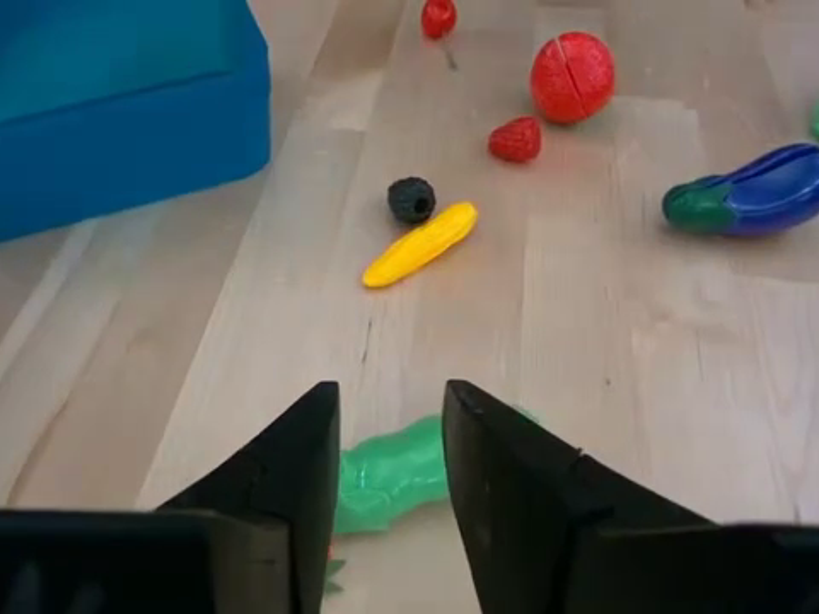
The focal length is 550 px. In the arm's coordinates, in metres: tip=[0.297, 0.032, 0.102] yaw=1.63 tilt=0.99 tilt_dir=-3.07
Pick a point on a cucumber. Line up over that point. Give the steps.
Cucumber: pixel (396, 478)
Spot straight below the gripper: (372, 540)
Gap right in the picture: about 0.009 m
Gap up in the picture: about 0.015 m
Picture right, in the arm's axes = (cos(yaw), sin(yaw)) = (cos(1.63), sin(1.63)) = (-0.059, 0.998)
Picture up, in the arm's axes = (-sin(yaw), cos(yaw)) = (-0.998, -0.059)
Move = gap right * picture right + gap up * picture up = 0.009 * (-0.059, 0.998) + 0.015 * (-0.998, -0.059) = (-0.016, 0.008) m
New position = tip + move = (0.297, 0.032) + (-0.016, 0.008) = (0.281, 0.040) m
Distance to move = sqrt((-0.016)^2 + 0.008^2) = 0.018 m
Lined up already (within 0.02 m)? 0.018 < 0.02, so yes
